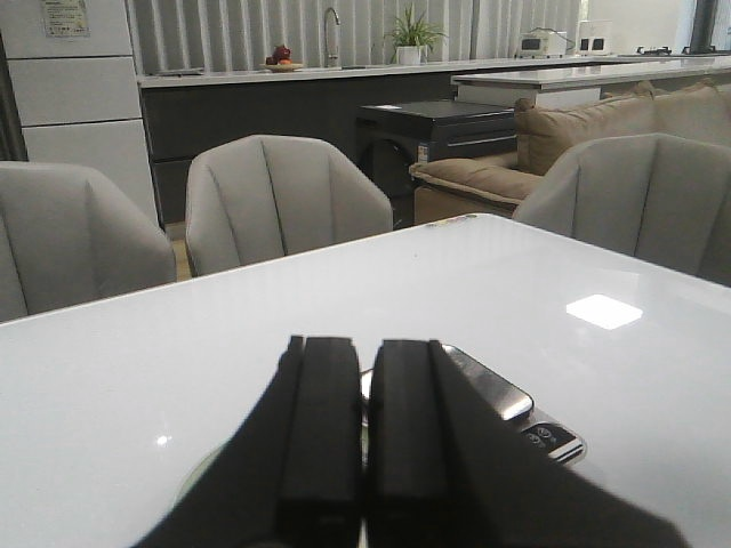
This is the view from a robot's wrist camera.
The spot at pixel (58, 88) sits 2.801 metres from the camera.
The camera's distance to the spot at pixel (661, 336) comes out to 0.712 metres.
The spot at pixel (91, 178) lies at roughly 1.091 metres from the camera.
